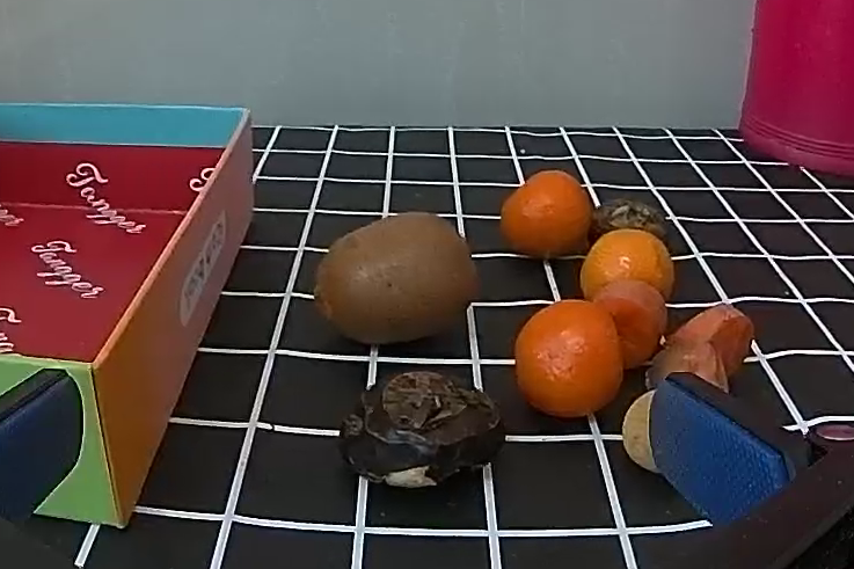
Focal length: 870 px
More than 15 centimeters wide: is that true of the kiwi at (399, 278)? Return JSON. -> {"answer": false}
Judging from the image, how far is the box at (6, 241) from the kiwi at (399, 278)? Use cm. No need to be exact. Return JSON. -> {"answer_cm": 22}
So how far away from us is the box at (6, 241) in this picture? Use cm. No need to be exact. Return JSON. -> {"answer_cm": 42}
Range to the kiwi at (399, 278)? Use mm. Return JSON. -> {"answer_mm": 326}
